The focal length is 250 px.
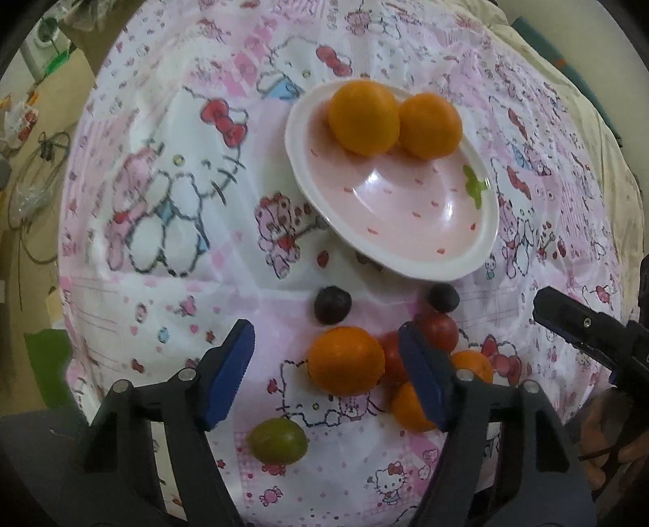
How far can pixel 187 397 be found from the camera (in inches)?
2.37

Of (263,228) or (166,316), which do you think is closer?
(166,316)

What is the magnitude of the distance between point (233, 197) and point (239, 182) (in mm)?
11

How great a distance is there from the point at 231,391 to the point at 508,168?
0.34 metres

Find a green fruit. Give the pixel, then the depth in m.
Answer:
[278,440], 0.104 m

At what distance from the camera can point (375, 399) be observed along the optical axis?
0.478 ft

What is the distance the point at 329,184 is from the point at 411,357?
127 millimetres

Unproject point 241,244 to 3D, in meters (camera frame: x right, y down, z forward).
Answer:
(-0.049, -0.010, 0.142)

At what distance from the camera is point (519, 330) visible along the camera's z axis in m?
0.18

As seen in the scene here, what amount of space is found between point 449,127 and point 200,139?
0.19 metres

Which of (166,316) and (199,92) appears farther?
(199,92)

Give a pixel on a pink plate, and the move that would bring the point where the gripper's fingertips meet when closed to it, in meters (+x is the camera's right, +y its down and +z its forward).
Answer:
[406,227], offset (0.062, -0.060, 0.054)

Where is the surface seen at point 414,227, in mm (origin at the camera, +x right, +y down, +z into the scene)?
(70, -26, 187)

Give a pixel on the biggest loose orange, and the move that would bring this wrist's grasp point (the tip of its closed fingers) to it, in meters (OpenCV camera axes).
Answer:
[346,361], offset (0.011, 0.017, -0.010)

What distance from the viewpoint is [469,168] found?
209mm

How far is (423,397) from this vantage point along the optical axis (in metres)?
0.08

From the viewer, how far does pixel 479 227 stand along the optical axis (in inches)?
7.41

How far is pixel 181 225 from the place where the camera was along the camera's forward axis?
124mm

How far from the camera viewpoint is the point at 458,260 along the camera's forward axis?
0.17 m
